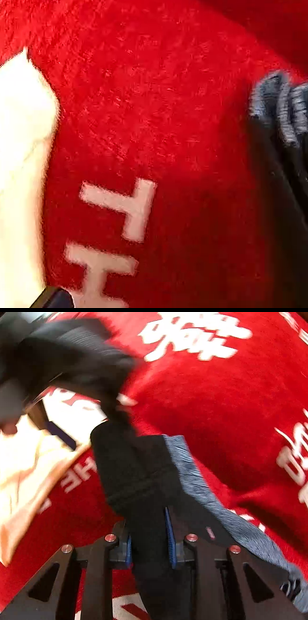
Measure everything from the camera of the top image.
- Find the depth of the surface at (3, 25). Report lengths in cm. Format: JSON
- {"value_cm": 18.5}
- Estimate depth: the surface at (116, 7). Report lengths in cm. Format: JSON
- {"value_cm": 20.6}
- Give the depth of the surface at (246, 307) relative to the camera. Report lengths in cm. Format: JSON
- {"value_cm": 20.8}
- The surface at (256, 117) closer than the surface at (146, 239)? Format: JSON
- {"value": false}
- How far into the scene is the surface at (37, 211), counting from the camera in cm? Format: JSON
- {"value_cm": 17.1}
- what is distance of the surface at (9, 270) to the camera
Report lengths in cm. Format: JSON
- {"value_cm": 15.8}
